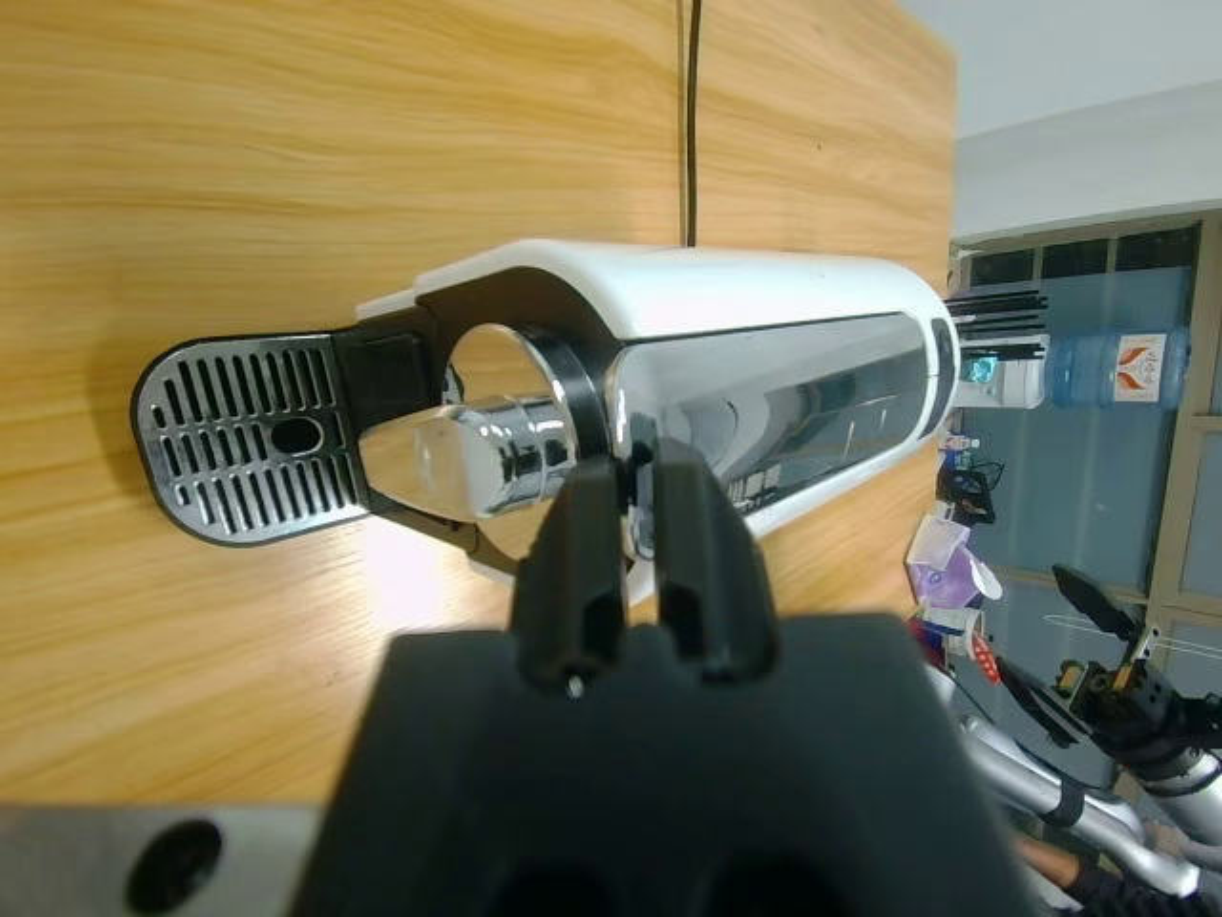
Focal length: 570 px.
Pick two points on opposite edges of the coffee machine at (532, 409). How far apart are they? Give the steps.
Physical span: about 30.5 cm
Edges: (134, 393), (936, 426)
Apparent span = sqrt((936 - 134)^2 + (426 - 393)^2) = 803 px
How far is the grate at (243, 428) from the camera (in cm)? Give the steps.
Physical span: about 8.2 cm
Edges: (222, 341), (270, 540)
Apparent span = sqrt((270 - 222)^2 + (540 - 341)^2) = 205 px
Distance from the camera = focal length * physical span / apparent span = 570 * 8.2 / 205 = 22.8 cm
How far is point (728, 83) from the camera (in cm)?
43.8
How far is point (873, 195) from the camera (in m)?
0.633
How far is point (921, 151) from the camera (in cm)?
70.1
